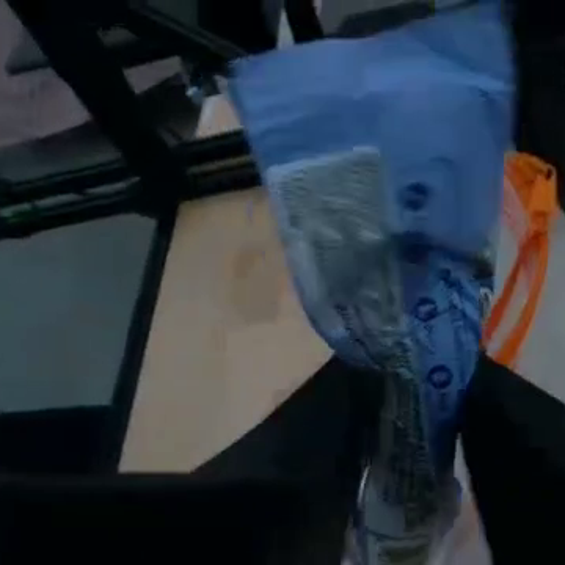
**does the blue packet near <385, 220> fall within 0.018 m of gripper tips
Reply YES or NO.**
NO

